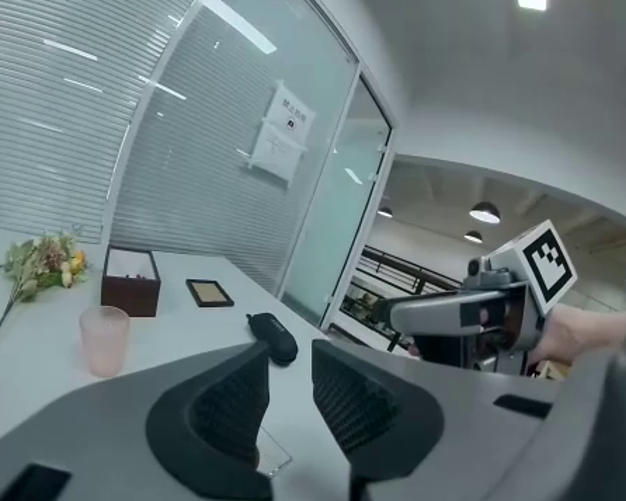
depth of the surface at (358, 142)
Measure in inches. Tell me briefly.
72.7 inches.

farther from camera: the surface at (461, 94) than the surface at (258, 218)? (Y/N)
Y

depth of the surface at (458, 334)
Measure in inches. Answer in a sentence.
It's roughly 6.0 inches from the lens.

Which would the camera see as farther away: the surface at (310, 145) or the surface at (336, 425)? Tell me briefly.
The surface at (310, 145), I'd say.

